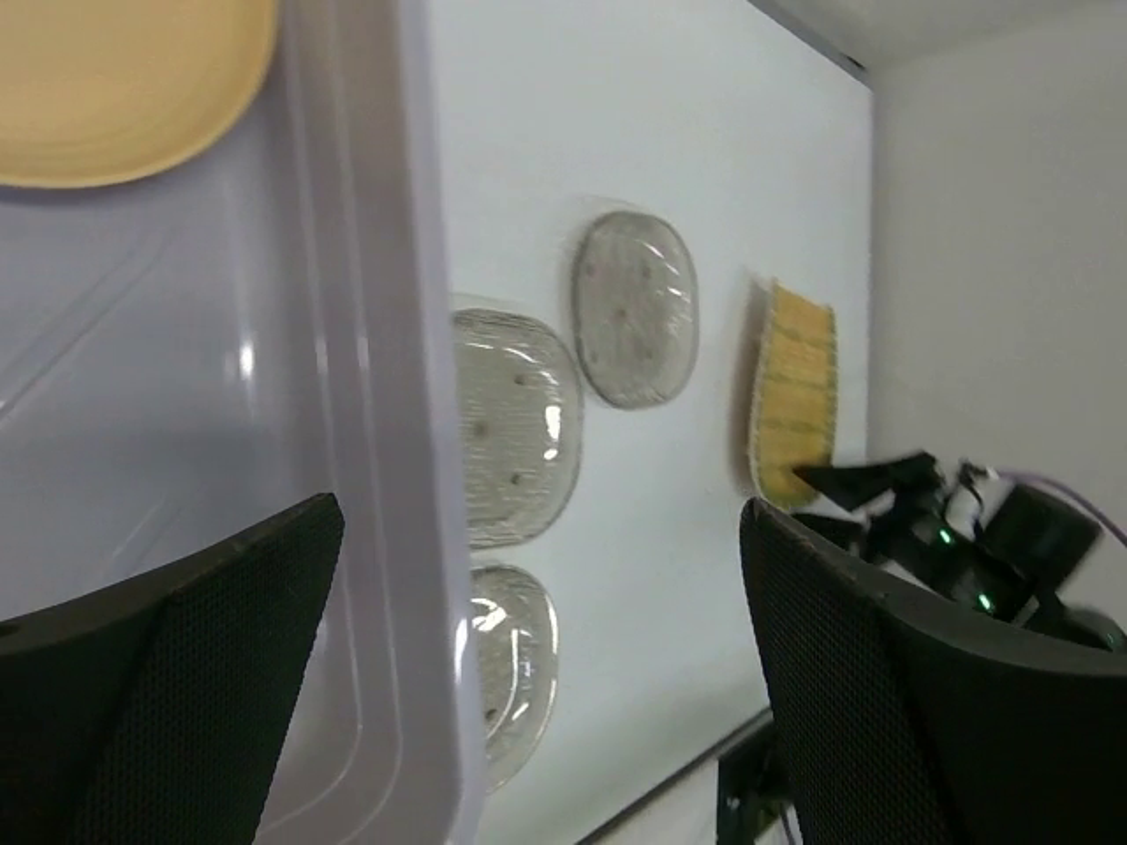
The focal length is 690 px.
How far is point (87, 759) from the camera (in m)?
0.070
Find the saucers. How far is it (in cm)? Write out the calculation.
Position in the image: (638, 307)
Edge pixels: (634, 212), (634, 409)
Size in the image = 409 − 212 = 197 px
Physical size ≈ 15.1 cm
Distance = focal length × physical size ÷ size in the image = 690 × 15.1 ÷ 197 = 52.9 cm
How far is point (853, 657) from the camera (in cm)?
8.8
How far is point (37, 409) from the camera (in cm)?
26.8
